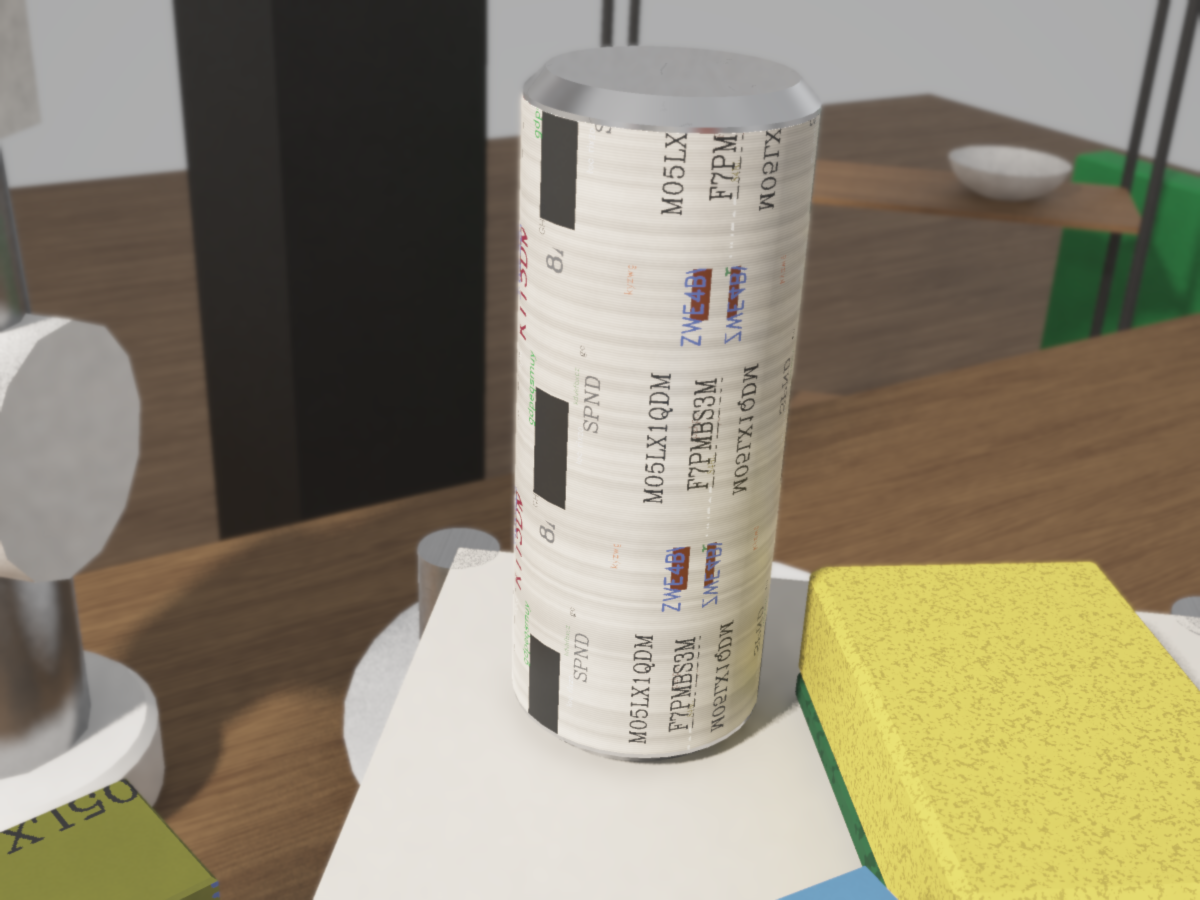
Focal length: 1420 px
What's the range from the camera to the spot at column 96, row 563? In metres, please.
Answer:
2.423 meters
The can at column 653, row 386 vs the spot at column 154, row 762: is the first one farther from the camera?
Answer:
no
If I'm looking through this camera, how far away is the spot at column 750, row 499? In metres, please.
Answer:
0.266 meters
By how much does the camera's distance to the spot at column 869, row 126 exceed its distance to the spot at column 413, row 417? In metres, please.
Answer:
3.585 meters
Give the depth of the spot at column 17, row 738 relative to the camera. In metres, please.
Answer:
0.515 meters
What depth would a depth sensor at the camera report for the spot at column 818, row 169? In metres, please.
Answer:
1.582 meters
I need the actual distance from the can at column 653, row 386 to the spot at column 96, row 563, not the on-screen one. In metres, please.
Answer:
2.351 meters
